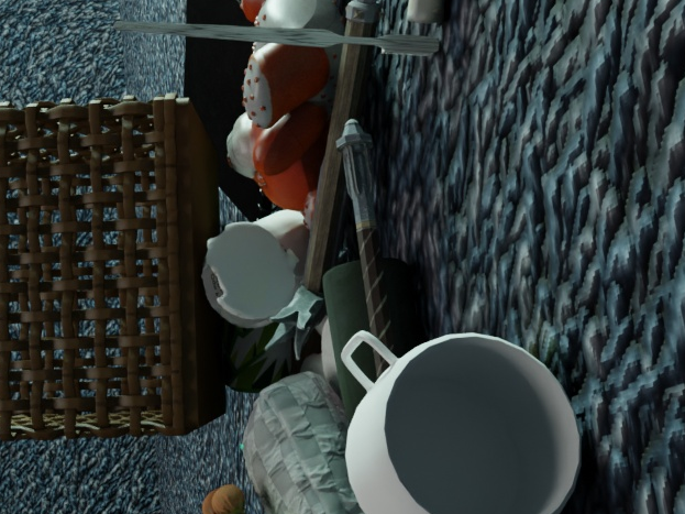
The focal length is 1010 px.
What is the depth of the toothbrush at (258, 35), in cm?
56.1
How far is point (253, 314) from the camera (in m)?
0.842
